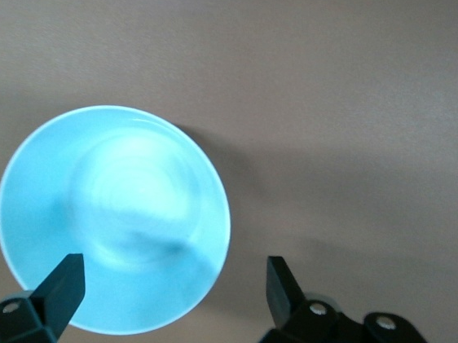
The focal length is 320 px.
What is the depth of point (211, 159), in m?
0.197
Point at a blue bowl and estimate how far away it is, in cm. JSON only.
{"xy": [109, 184], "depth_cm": 19.4}
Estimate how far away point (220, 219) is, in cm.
17.3
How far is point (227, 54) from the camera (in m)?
0.189
